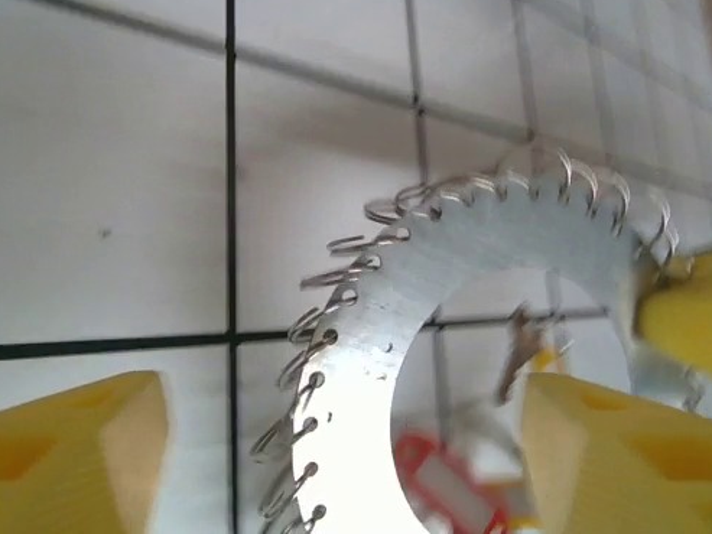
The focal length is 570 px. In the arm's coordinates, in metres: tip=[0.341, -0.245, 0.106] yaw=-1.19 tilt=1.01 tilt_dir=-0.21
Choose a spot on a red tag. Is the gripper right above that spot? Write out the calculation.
Red tag: at (431, 478)
Spot straight below the gripper: (123, 389)
Offset right in the image ≈ 0.122 m
Offset up in the image ≈ -0.034 m
Image right, in the arm's axes = (cos(yaw), sin(yaw)) = (cos(-1.19), sin(-1.19)) = (0.372, -0.928)
Image up, in the arm's axes = (-sin(yaw), cos(yaw)) = (0.928, 0.372)
Move = offset right × image right + offset up × image up = 0.122 × (0.372, -0.928) + (-0.034) × (0.928, 0.372) = (0.014, -0.126) m
Goal = tip + move = (0.341, -0.245) + (0.014, -0.126) = (0.355, -0.371) m
Distance to move = √(0.014² + (-0.126)²) = 0.127 m
Lined up (within 0.02 m)? 0.127 ≥ 0.02, so no
